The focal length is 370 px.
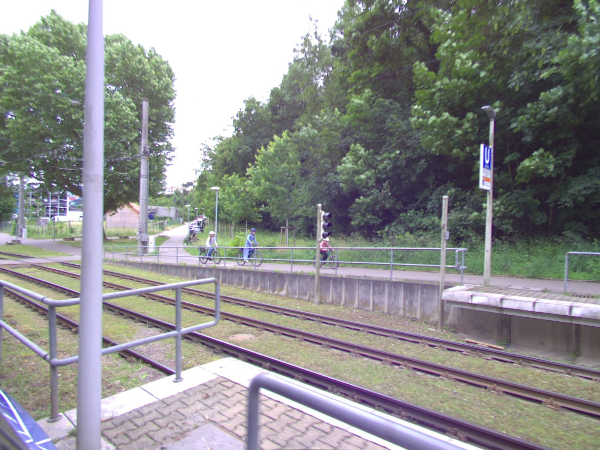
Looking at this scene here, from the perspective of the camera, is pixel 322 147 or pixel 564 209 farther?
pixel 322 147

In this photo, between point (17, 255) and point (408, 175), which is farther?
point (17, 255)

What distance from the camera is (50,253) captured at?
1245 inches

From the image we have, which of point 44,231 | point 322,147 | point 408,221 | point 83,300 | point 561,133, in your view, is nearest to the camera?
point 561,133

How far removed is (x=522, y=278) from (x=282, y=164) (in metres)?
14.3

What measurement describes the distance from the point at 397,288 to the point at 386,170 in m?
6.88

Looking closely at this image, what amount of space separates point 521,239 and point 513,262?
379cm

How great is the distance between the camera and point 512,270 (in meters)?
11.3

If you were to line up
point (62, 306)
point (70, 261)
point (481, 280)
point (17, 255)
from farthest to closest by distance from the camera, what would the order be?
1. point (17, 255)
2. point (70, 261)
3. point (62, 306)
4. point (481, 280)

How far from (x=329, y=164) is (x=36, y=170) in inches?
1187

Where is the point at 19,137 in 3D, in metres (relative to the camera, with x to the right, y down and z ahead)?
(-23.53, -7.11, 31.96)

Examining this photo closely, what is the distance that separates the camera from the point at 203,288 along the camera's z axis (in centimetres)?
1561

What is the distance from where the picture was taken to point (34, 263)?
24.0 meters

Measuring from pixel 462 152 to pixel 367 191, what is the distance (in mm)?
4947

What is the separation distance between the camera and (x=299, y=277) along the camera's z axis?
12861 mm

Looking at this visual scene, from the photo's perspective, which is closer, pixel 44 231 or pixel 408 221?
pixel 408 221

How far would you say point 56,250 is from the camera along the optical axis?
3540cm

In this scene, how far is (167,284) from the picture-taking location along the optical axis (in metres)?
17.0

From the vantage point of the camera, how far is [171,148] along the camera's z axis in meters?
45.9

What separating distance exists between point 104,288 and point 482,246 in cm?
1531

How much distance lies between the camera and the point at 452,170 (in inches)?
603

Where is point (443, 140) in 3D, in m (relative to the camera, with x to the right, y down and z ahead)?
(5.39, -3.08, 13.88)

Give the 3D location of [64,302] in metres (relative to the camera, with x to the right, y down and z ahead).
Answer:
(-8.01, 2.57, 12.96)
